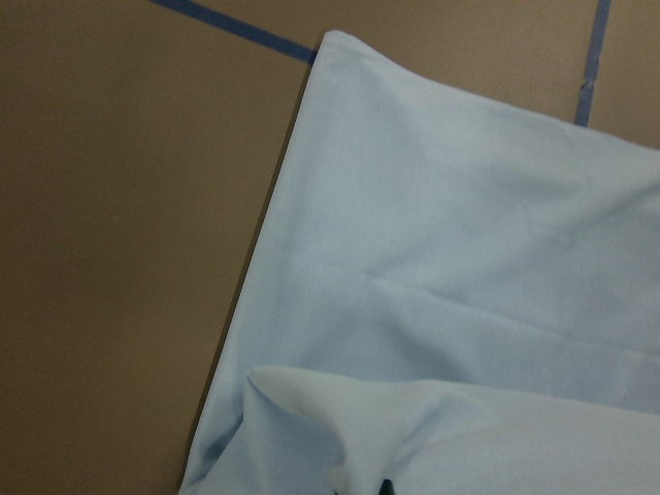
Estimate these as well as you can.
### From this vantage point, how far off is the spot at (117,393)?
Roughly 25.9cm from the viewpoint.

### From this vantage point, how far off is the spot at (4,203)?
Roughly 26.6cm from the viewpoint.

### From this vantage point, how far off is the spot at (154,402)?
Roughly 26.1cm from the viewpoint.

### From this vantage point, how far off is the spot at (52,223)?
Roughly 26.9cm from the viewpoint.

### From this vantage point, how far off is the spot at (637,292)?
Roughly 31.3cm from the viewpoint.

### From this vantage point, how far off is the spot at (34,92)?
Roughly 27.9cm from the viewpoint.

